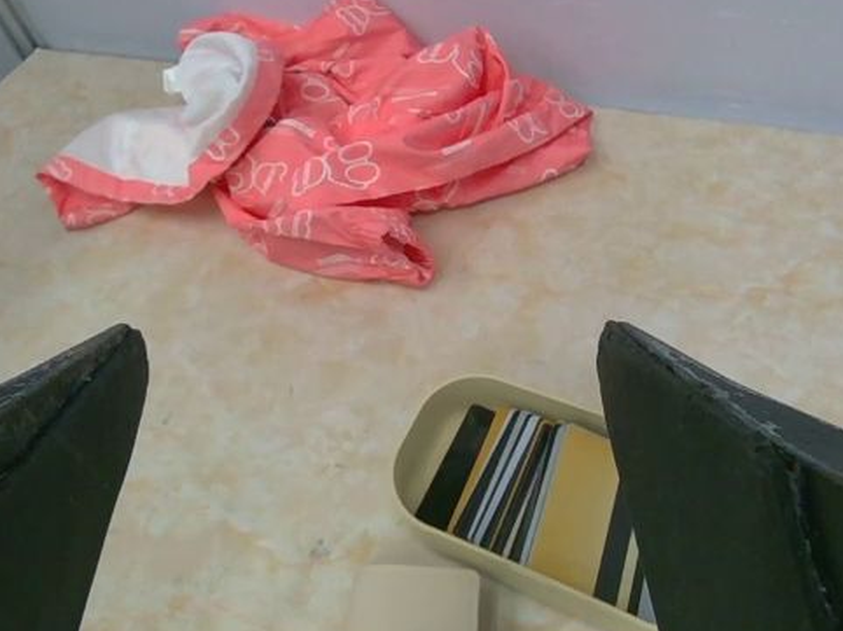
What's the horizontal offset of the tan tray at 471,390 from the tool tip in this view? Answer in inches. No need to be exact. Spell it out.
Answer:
Right two inches
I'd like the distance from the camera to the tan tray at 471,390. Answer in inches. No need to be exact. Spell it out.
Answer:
Eighteen inches
